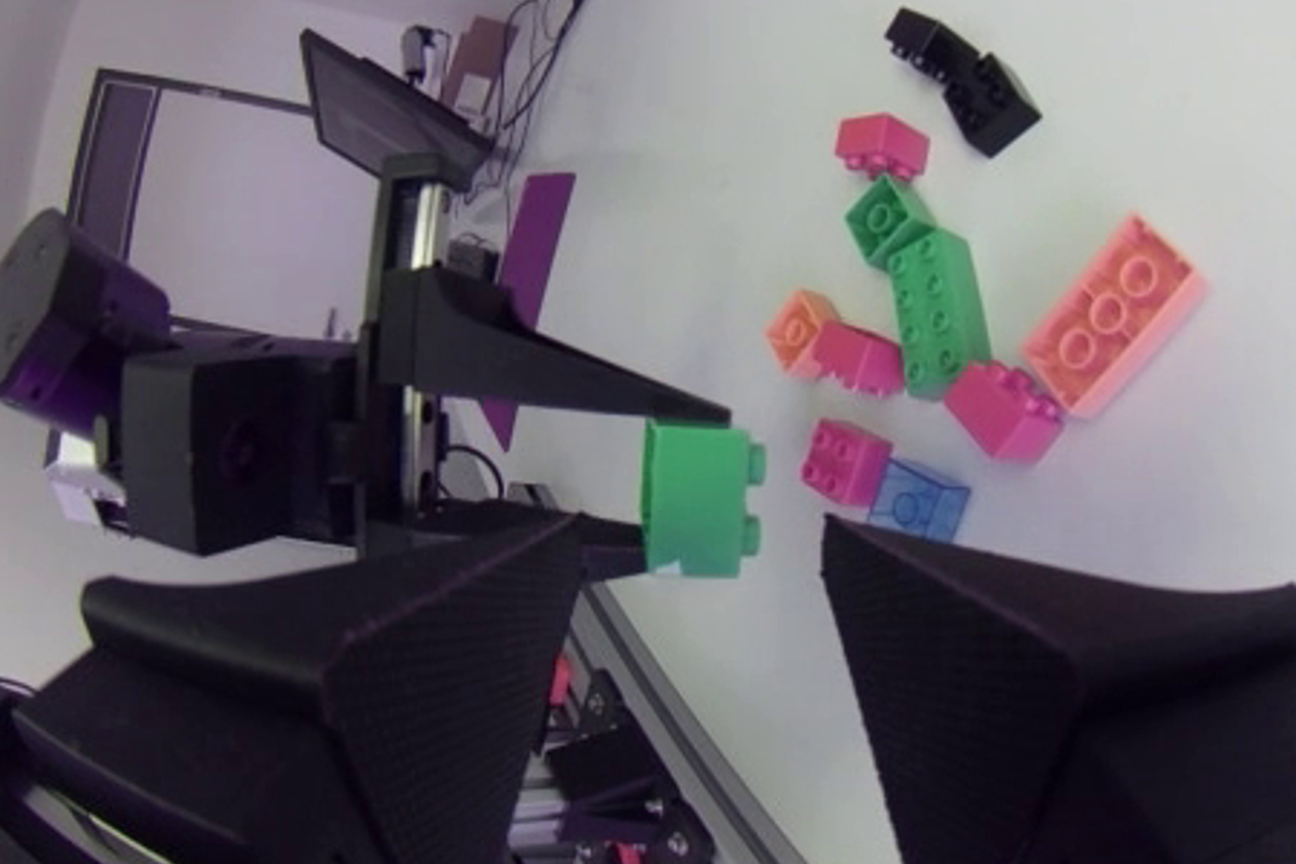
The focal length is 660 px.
Prompt: Estimate how far the pink brick seen at (x=879, y=148) lies from the large orange brick seen at (x=1116, y=312) in the physical scene. A rough figure will do. Reply in plain English.
Response: Around 5 in, point to point.

Prompt: Determine whether the held green brick seen at (x=701, y=499) is wider than 0.43 in.
Response: Yes

Prompt: Out of the large orange brick seen at (x=1116, y=312) and the held green brick seen at (x=701, y=499), which one is the farther away? Reply in plain English.
Response: Probably the large orange brick.

